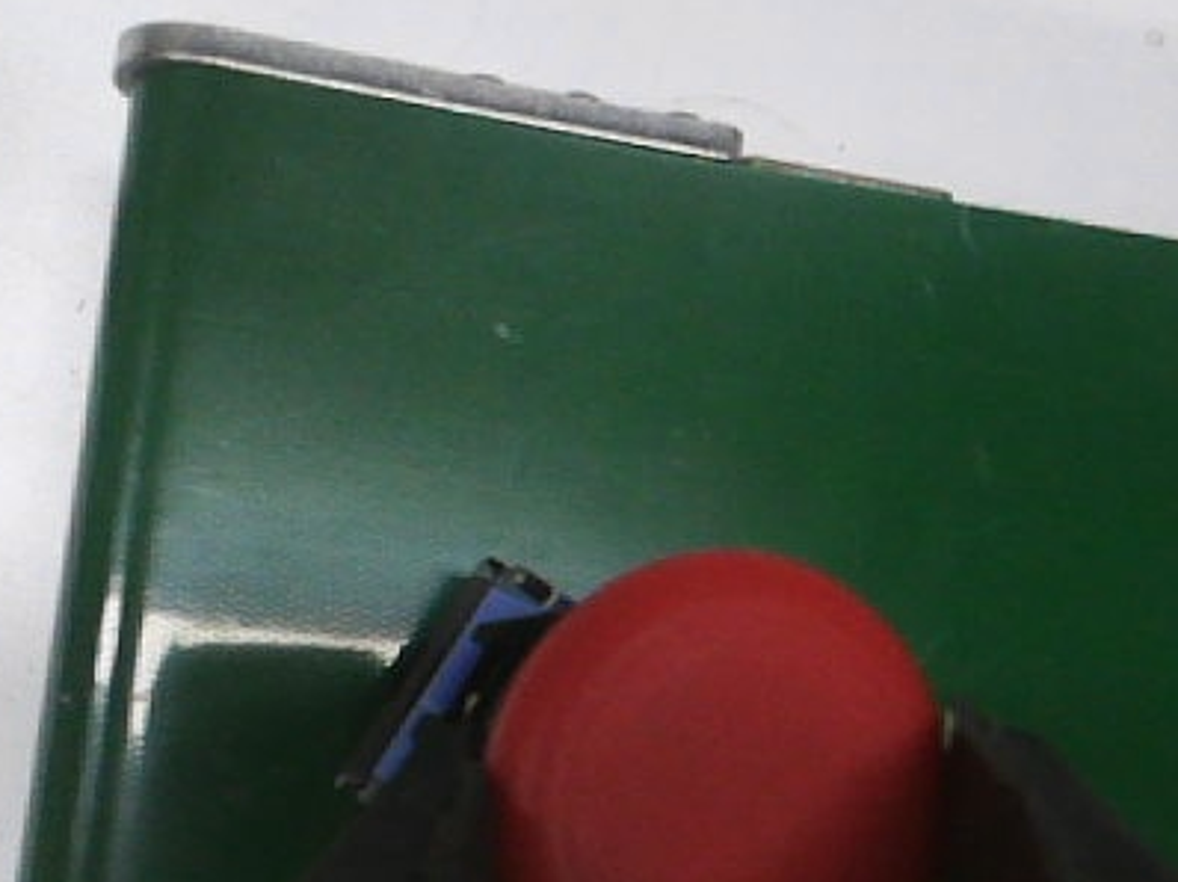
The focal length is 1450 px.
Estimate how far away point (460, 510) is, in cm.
18.7
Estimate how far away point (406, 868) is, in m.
0.096
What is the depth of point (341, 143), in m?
0.188
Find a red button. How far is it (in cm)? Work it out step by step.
Position in the image: (717, 750)
Edges: (501, 805), (936, 805)
Apparent size = 936 − 501 = 435 px
Physical size ≈ 3.6 cm
Depth = focal length × physical size / apparent size = 1450 × 3.6 / 435 = 12.0 cm
